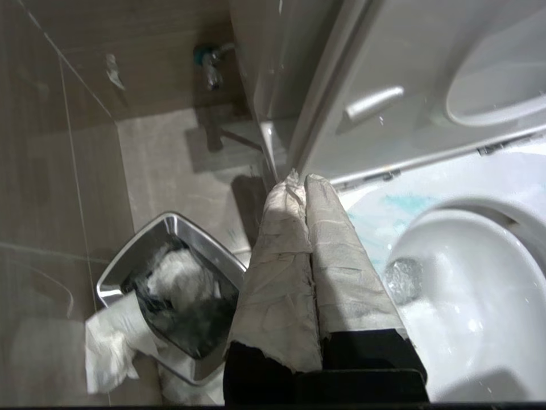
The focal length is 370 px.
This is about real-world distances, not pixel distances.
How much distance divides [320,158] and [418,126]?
0.10 m

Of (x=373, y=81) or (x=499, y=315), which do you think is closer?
(x=373, y=81)

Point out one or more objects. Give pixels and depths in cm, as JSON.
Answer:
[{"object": "bowl", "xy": [499, 319], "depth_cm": 57.4}]

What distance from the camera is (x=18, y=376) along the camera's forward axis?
0.33 m

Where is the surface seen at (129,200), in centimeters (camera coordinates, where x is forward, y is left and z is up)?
(84.6, 32.8, 1.0)

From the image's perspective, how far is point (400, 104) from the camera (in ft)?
1.05

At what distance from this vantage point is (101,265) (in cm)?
60.7

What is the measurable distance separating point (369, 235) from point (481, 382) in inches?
12.46

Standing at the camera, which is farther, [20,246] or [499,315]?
[499,315]

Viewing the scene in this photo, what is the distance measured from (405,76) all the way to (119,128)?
770 mm

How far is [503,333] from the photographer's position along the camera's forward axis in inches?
22.37

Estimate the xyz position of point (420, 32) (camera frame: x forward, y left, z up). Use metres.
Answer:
(0.240, -0.094, 0.110)

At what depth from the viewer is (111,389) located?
491 mm

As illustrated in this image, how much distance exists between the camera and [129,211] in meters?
0.83

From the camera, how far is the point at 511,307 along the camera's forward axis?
565 millimetres

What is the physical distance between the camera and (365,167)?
1.429 feet

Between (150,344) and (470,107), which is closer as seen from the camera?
(470,107)

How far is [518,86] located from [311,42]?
0.24 metres
